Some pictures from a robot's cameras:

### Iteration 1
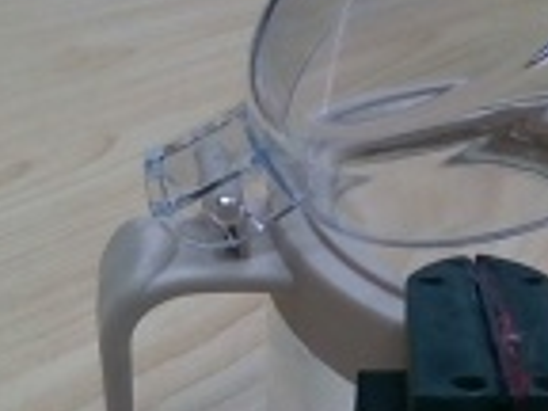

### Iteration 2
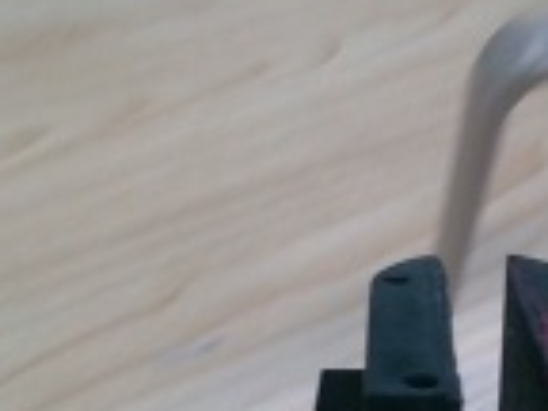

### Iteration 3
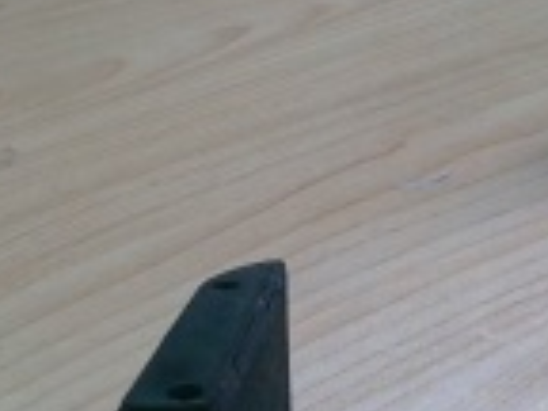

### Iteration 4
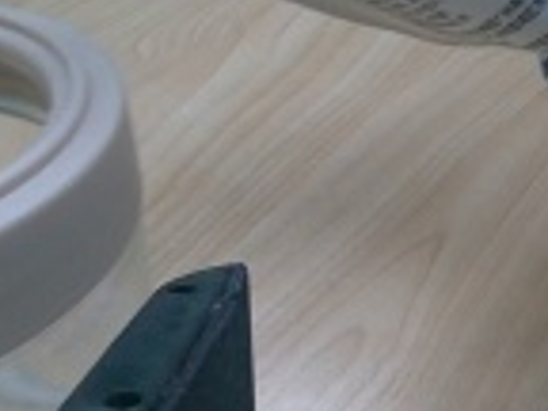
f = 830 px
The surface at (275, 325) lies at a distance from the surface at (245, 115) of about 11 centimeters.
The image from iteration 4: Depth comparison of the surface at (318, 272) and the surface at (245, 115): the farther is the surface at (245, 115).
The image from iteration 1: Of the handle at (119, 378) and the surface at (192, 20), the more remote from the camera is the surface at (192, 20).
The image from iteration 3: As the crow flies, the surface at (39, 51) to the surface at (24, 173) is 7 centimeters.
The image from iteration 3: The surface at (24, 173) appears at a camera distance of 24 centimeters.
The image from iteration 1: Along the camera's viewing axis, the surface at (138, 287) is 11 centimeters out.
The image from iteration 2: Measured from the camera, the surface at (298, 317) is 21 centimeters away.
